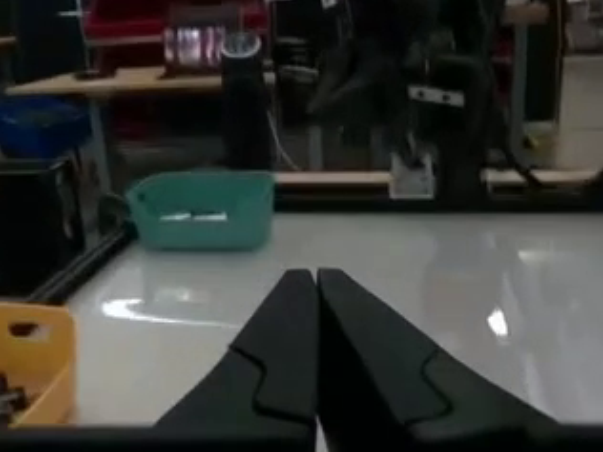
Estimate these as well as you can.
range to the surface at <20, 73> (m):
3.88
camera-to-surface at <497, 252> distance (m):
0.61
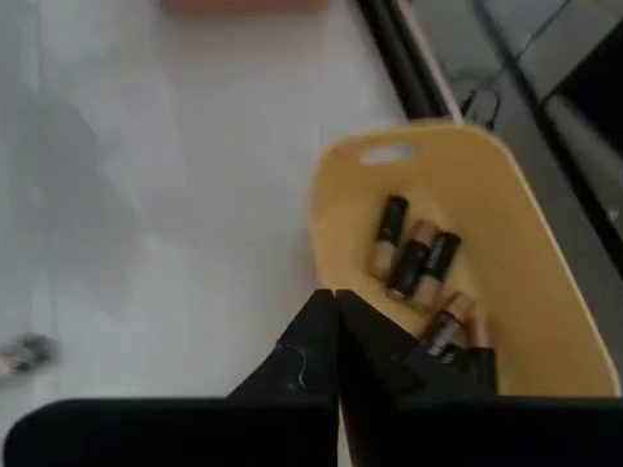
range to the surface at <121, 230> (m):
0.22
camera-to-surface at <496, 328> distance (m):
0.23
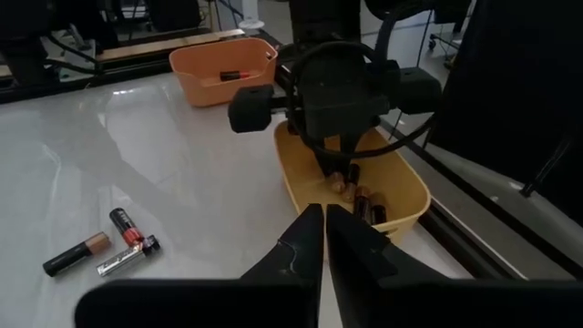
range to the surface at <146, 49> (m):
0.58
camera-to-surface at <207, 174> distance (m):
0.34
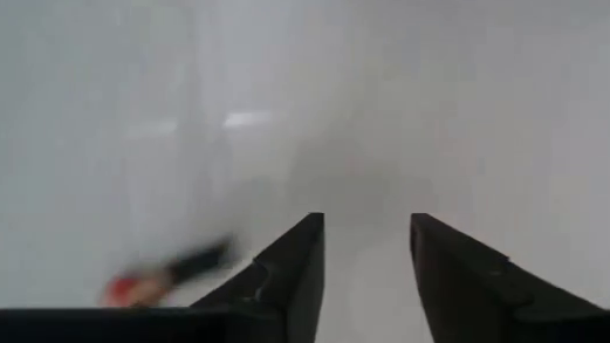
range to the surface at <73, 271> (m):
0.20
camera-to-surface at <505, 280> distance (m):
0.06
